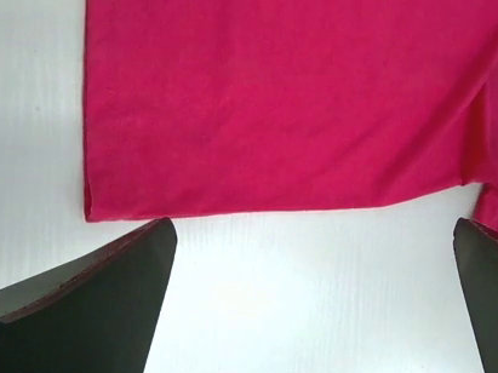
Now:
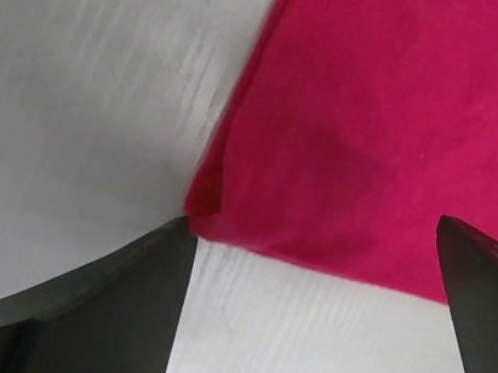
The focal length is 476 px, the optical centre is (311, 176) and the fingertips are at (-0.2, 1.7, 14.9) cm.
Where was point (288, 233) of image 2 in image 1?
[143, 204]
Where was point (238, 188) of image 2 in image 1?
[101, 192]
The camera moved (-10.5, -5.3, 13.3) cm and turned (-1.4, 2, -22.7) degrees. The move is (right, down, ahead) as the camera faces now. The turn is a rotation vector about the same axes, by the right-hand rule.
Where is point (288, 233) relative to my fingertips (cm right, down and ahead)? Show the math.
In image 1: (143, 204)
Lens distortion: small
Corrected for the turn = (143, 204) rotated by (1.4, -2, 22.7) degrees = (129, 122)
Disparity in x = 129 - 288 = -159 px
Pixels from centre = 129 - 311 = -182 px
Depth = (focal length × move right - pixels from centre × move ahead) / disparity = (476 × (-10.5) - (-182) × 13.3) / (-159) = (-4998 - (-2420.6)) / (-159) = -2577.4 / (-159) = 16.2 cm
Right of the camera = (x - centre x) × depth / focal length = (288 - 311) × 16.2 / 476 = -0.8 cm
Down from the camera = (y - centre y) × depth / focal length = (233 - 176) × 16.2 / 476 = 1.9 cm
From the fingertips = (right, down, depth) - fingertips = (-0.8, 1.9, 16.2) - (-0.2, 1.7, 14.9) = (-0.6, 0.2, 1.3) cm
Is that point where the fingertips would close? maybe
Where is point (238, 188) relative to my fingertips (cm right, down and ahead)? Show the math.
In image 1: (101, 192)
Lens distortion: small
Corrected for the turn = (101, 192) rotated by (1.4, -2, 22.7) degrees = (94, 94)
Disparity in x = 94 - 238 = -144 px
Pixels from centre = 94 - 311 = -217 px
Depth = (focal length × move right - pixels from centre × move ahead) / disparity = (476 × (-10.5) - (-217) × 13.3) / (-144) = (-4998 - (-2886.1)) / (-144) = -2111.9 / (-144) = 14.7 cm
Right of the camera = (x - centre x) × depth / focal length = (238 - 311) × 14.7 / 476 = -2.3 cm
Down from the camera = (y - centre y) × depth / focal length = (188 - 176) × 14.7 / 476 = 0.4 cm
From the fingertips = (right, down, depth) - fingertips = (-2.3, 0.4, 14.7) - (-0.2, 1.7, 14.9) = (-2.1, -1.3, -0.2) cm
Is that point where the fingertips would close? maybe
